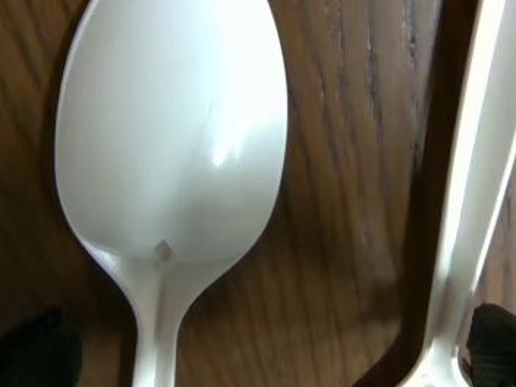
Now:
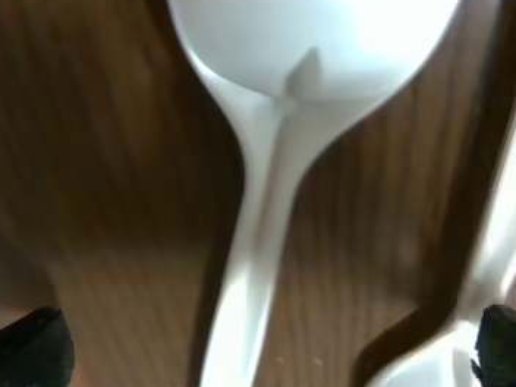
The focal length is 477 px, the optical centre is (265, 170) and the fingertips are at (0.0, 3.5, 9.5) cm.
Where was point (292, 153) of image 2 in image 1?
[173, 301]
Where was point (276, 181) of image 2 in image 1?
[163, 322]
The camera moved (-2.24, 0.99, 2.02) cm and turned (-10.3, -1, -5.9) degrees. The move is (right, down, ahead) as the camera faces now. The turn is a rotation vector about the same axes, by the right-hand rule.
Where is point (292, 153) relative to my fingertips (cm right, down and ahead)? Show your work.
In image 1: (173, 301)
Lens distortion: small
Corrected for the turn = (173, 301) rotated by (10.3, 1, 5.9) degrees = (176, 203)
Disparity in x = 176 − 292 = -116 px
Pixels from centre = 176 − 265 = -89 px
Depth = (focal length × move right − pixels from centre × move ahead) / disparity = (477 × (-2.24) − (-89) × 2.02) / (-116) = (-1068.48 − (-179.78)) / (-116) = -888.7 / (-116) = 7.7 cm
Right of the camera = (x − centre x) × depth / focal length = (292 − 265) × 7.7 / 477 = 0.4 cm
Down from the camera = (y − centre y) × depth / focal length = (153 − 170) × 7.7 / 477 = -0.3 cm
Offset = (right, down, depth) − fingertips = (0.4, -0.3, 7.7) − (0.0, 3.5, 9.5) = (0.4, -3.8, -1.8) cm
Between the fingers? no
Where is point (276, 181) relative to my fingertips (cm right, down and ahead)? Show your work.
In image 1: (163, 322)
Lens distortion: small
Corrected for the turn = (163, 322) rotated by (10.3, 1, 5.9) degrees = (165, 221)
Disparity in x = 165 − 276 = -111 px
Pixels from centre = 165 − 265 = -100 px
Depth = (focal length × move right − pixels from centre × move ahead) / disparity = (477 × (-2.24) − (-100) × 2.02) / (-111) = (-1068.48 − (-202)) / (-111) = -866.48 / (-111) = 7.8 cm
Right of the camera = (x − centre x) × depth / focal length = (276 − 265) × 7.8 / 477 = 0.2 cm
Down from the camera = (y − centre y) × depth / focal length = (181 − 170) × 7.8 / 477 = 0.2 cm
Offset = (right, down, depth) − fingertips = (0.2, 0.2, 7.8) − (0.0, 3.5, 9.5) = (0.2, -3.3, -1.7) cm
Between the fingers? no
